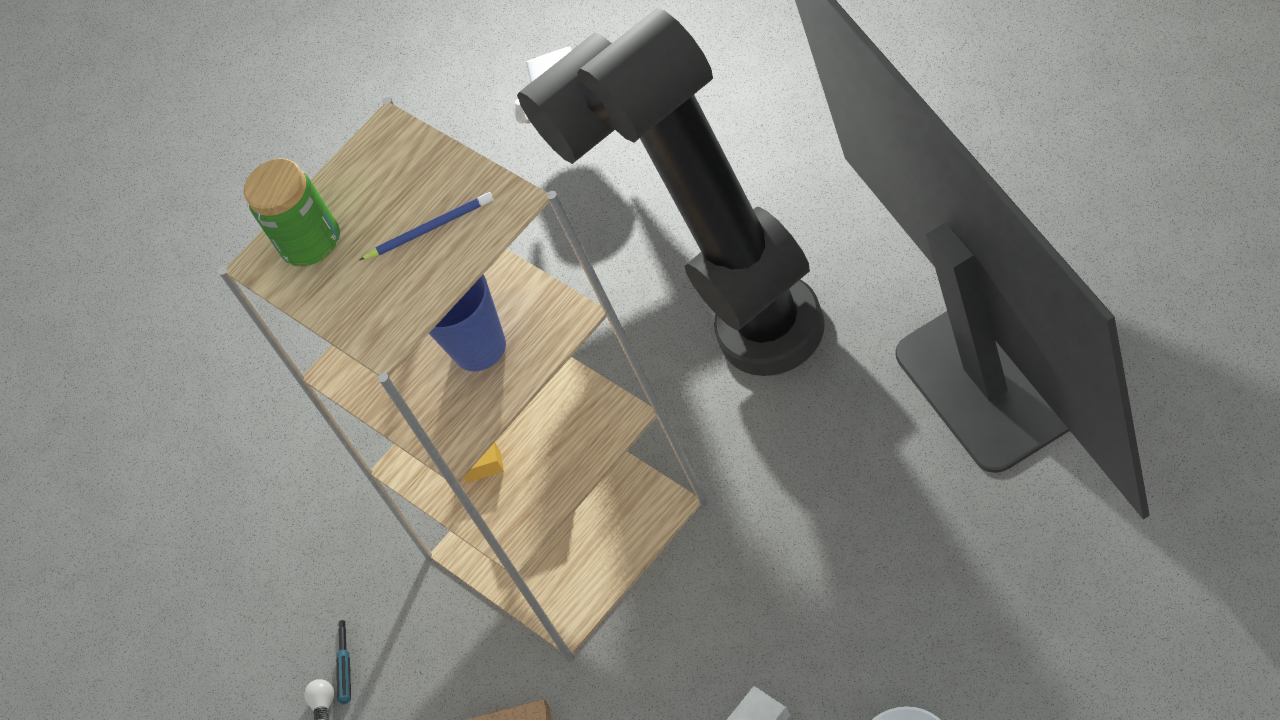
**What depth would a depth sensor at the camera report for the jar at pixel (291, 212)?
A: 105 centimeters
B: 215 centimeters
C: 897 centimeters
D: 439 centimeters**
B: 215 centimeters

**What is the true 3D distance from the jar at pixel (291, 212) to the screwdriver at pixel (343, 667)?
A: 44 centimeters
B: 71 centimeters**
B: 71 centimeters

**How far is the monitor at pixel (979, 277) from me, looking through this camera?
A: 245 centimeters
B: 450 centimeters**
A: 245 centimeters

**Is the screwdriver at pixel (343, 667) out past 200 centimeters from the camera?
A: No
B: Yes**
B: Yes

